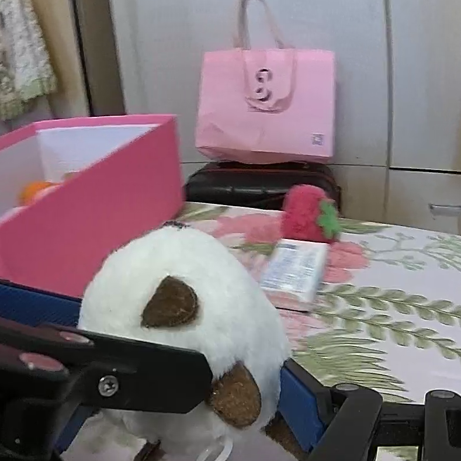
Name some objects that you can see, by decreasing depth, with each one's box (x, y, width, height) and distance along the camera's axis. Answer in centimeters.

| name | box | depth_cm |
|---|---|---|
| black suitcase | [185, 162, 157, 50] | 95.9 |
| orange ball | [19, 180, 37, 26] | 51.4 |
| red strawberry plush toy | [281, 185, 61, 57] | 38.0 |

